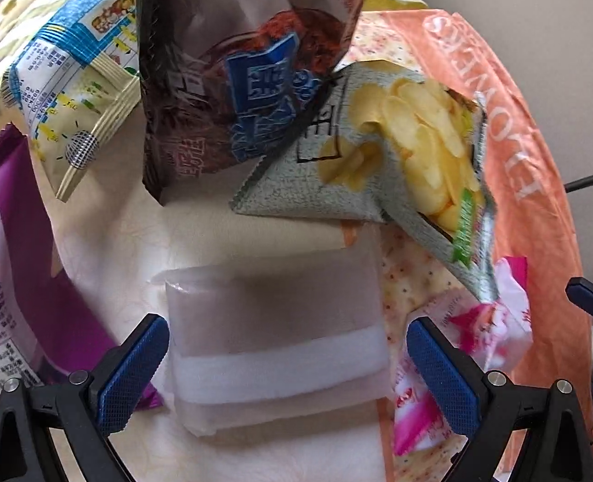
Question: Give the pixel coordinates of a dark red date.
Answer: not in view

